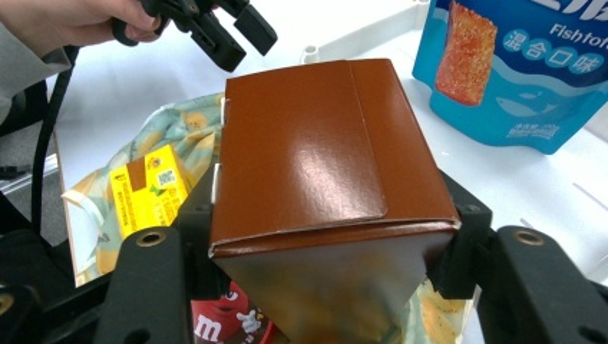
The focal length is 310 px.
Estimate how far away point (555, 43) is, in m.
0.209
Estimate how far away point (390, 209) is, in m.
0.070
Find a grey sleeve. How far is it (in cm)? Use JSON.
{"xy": [26, 69], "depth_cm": 29.9}
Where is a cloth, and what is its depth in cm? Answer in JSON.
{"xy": [182, 125], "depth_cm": 29.0}
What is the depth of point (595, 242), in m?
0.240
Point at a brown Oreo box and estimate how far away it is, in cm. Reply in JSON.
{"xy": [336, 222], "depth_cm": 6.9}
